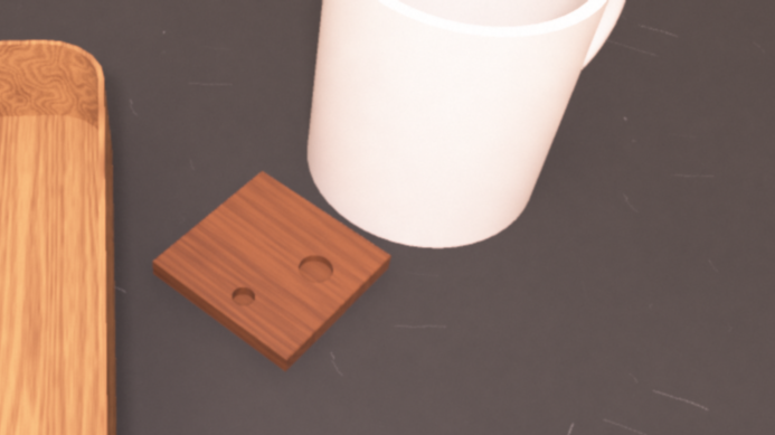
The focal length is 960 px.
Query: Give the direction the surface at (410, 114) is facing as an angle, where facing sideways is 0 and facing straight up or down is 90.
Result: Roughly 0°.
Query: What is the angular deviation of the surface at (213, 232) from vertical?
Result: Roughly 90°.
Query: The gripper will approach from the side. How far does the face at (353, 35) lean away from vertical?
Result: Roughly 0°.
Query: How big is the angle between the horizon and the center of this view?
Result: Roughly 48°.
